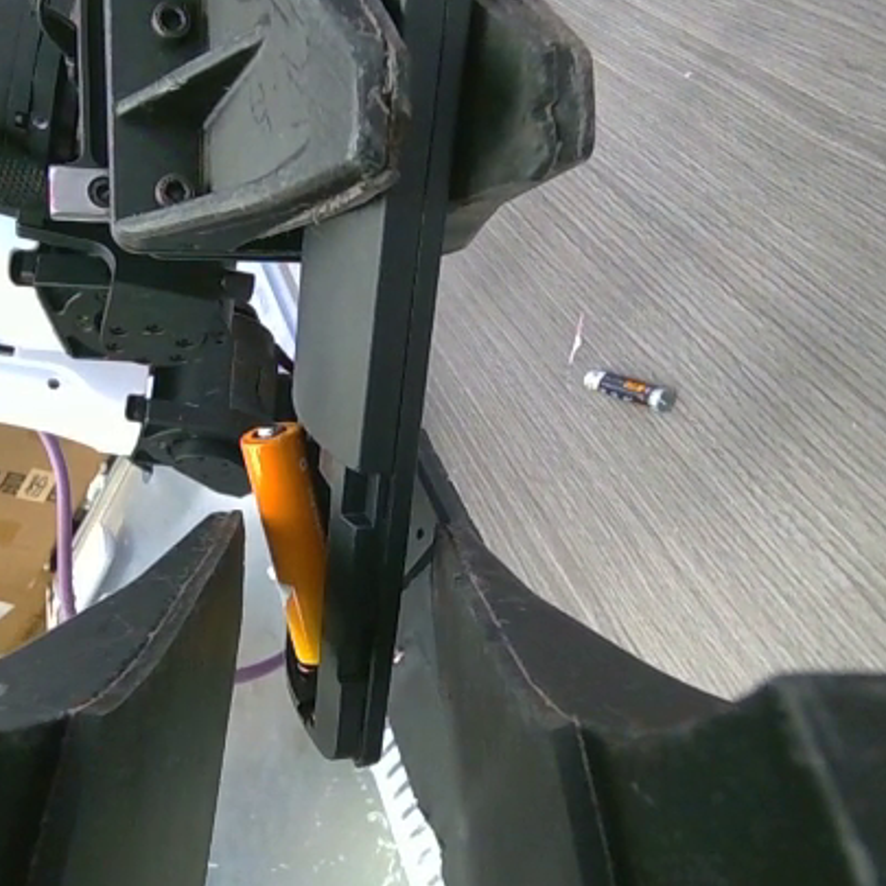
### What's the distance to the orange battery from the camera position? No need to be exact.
approx. 6 inches

